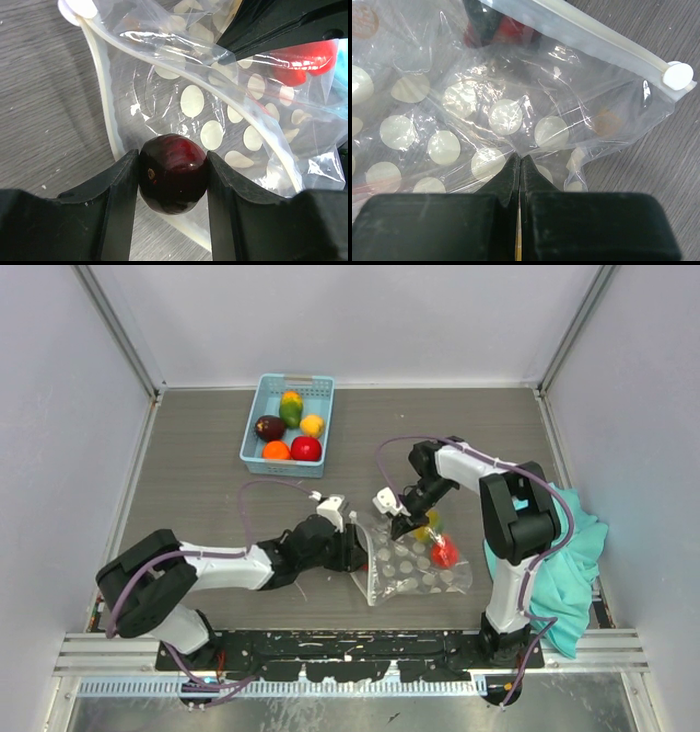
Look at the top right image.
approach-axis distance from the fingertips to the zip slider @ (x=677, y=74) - 0.019 metres
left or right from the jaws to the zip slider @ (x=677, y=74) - Right
